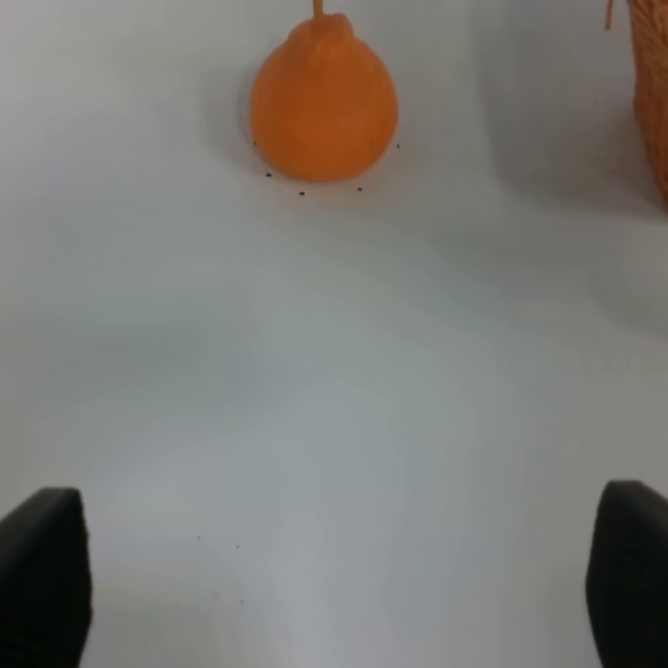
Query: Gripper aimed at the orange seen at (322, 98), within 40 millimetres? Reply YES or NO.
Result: YES
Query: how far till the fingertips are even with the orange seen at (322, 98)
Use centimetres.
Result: 36.7
